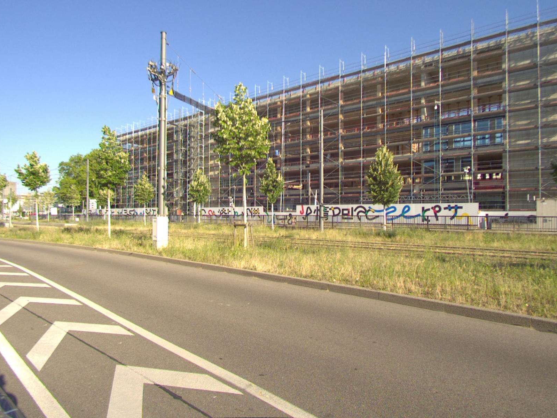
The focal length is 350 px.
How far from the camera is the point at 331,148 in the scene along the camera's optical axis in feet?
180

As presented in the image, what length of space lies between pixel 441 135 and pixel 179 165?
146 ft

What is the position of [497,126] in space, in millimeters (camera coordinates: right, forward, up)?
(23306, 38609, 8528)

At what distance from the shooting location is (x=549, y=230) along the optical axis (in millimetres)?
26042

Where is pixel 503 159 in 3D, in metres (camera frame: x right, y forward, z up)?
(23.90, 38.44, 5.11)

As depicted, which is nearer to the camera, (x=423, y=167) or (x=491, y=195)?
(x=491, y=195)

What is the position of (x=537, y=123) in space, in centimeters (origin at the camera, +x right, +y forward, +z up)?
(2617, 3684, 843)

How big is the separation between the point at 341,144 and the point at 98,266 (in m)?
43.7

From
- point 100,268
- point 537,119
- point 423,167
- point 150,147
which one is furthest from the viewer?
point 150,147

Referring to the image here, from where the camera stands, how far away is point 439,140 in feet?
133

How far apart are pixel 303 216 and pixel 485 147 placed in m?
21.3

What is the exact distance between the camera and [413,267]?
957 cm

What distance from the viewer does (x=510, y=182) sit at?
37962 millimetres

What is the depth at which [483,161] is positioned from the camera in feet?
146

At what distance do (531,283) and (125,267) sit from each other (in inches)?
365

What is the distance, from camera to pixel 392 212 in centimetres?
3800

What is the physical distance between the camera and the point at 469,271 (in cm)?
855

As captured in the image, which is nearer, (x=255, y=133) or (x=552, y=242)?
(x=255, y=133)

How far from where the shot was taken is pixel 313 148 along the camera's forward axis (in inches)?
2143

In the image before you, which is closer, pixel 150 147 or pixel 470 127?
pixel 470 127

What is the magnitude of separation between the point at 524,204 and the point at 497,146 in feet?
21.3

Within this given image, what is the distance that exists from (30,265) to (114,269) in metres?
3.05

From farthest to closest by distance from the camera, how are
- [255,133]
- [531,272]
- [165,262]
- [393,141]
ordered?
1. [393,141]
2. [255,133]
3. [165,262]
4. [531,272]
